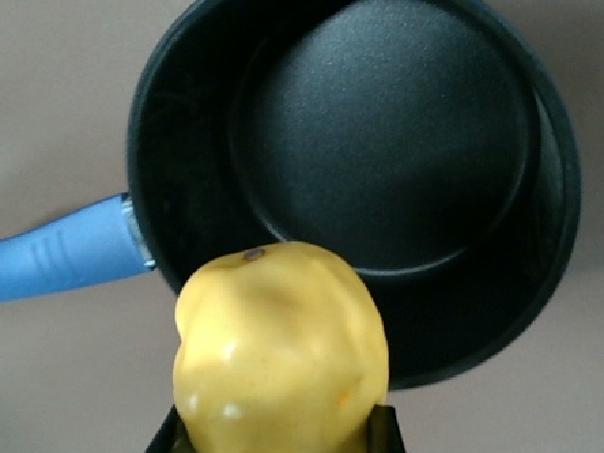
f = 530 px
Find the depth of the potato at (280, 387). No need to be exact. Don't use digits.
Thirteen centimetres.
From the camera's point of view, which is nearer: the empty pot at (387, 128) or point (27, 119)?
The empty pot at (387, 128).
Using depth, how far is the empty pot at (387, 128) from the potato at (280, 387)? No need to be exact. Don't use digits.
Sixteen centimetres.
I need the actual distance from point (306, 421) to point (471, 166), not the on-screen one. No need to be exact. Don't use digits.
Sixteen centimetres.
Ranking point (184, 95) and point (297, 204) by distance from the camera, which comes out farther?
Point (297, 204).
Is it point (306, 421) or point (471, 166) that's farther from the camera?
Point (471, 166).
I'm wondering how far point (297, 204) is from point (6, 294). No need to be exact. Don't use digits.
Fifteen centimetres.
